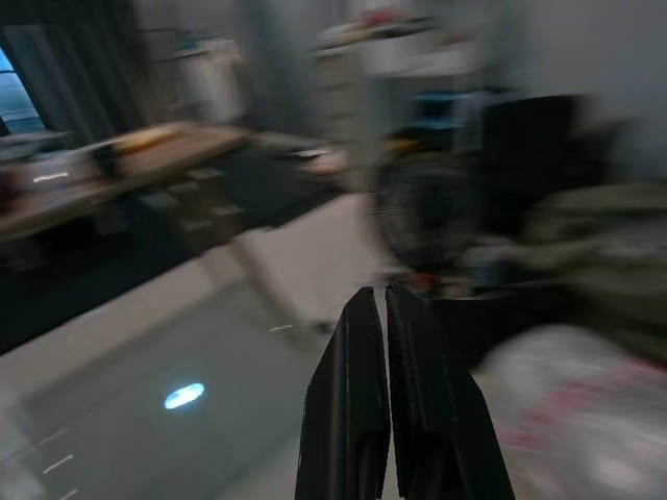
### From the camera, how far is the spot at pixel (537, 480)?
799 mm.

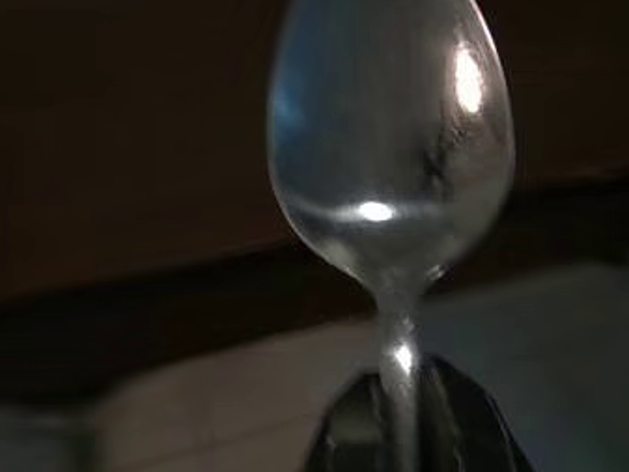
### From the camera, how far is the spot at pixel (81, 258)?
322 mm.

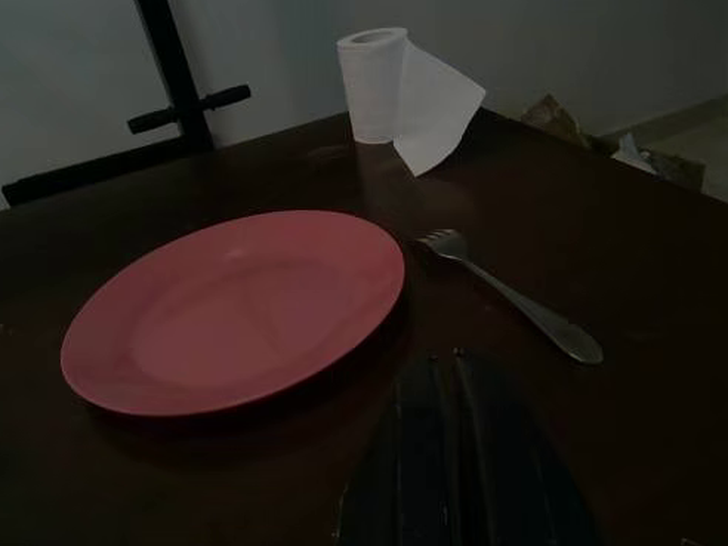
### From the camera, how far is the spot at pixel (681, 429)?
247 mm.

